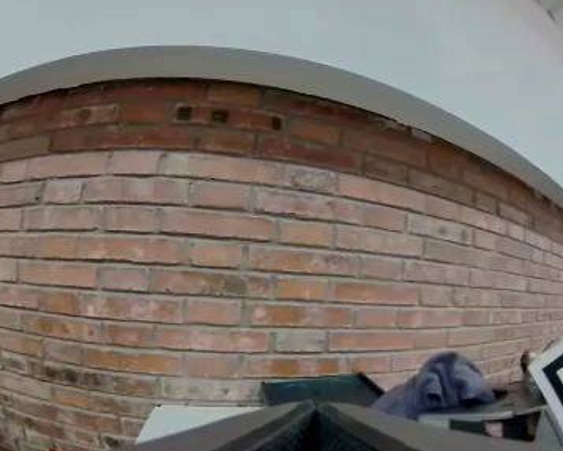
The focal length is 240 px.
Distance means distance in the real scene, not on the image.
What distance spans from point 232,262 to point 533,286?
105.1 cm

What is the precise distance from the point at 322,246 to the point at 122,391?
0.557 meters

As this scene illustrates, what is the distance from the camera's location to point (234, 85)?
0.522 m

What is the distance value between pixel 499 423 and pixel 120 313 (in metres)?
0.611

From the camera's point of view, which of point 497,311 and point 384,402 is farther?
point 497,311

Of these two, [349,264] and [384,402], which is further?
[349,264]

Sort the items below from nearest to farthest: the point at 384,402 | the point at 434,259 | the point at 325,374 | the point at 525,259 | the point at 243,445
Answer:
the point at 243,445
the point at 384,402
the point at 325,374
the point at 434,259
the point at 525,259

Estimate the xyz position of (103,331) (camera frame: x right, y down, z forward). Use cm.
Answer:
(-38.9, 20.2, 42.2)

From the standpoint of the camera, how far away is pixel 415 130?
569mm

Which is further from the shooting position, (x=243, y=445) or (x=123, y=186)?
(x=123, y=186)

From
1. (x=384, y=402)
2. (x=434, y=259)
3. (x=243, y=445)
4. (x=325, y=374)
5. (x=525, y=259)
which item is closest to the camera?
(x=243, y=445)

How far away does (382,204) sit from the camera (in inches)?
20.86

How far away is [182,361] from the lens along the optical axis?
43.3 centimetres

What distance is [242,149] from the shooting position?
1.662 ft

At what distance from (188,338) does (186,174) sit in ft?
1.089

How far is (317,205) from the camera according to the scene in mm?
510

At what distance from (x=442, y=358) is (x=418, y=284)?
1.234ft

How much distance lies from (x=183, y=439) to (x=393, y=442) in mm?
73

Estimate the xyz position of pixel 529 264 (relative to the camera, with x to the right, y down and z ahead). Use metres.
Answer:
(0.887, 0.085, 0.592)

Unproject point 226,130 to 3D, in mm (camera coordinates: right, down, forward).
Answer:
(-116, -202, 508)

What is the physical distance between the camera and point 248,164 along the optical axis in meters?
0.504

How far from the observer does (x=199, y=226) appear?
47.5cm

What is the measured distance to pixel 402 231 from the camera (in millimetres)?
528
